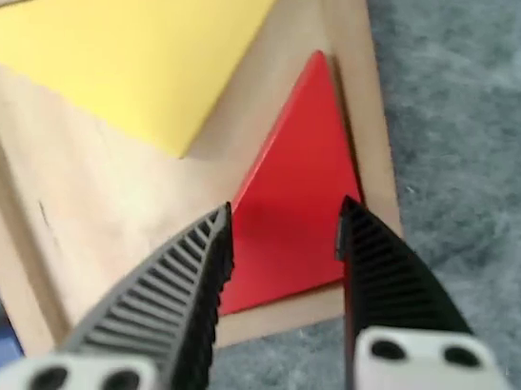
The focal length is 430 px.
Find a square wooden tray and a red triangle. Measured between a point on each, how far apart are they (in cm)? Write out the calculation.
Square wooden tray: pixel (348, 48), depth ≈ 12.2 cm
Red triangle: pixel (290, 209), depth ≈ 13.0 cm
Difference across the image ≈ 4.9 cm
Depth difference = 13.0 - 12.2 = 0.8 cm
Straight-line distance = √(difference across the image² + depth difference²) = √(4.9² + 0.8²) = 5.0 cm
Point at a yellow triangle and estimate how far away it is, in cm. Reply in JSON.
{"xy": [152, 58], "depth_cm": 11.8}
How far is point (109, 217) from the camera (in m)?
0.13
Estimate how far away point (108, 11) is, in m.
0.11
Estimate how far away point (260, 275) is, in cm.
13.4
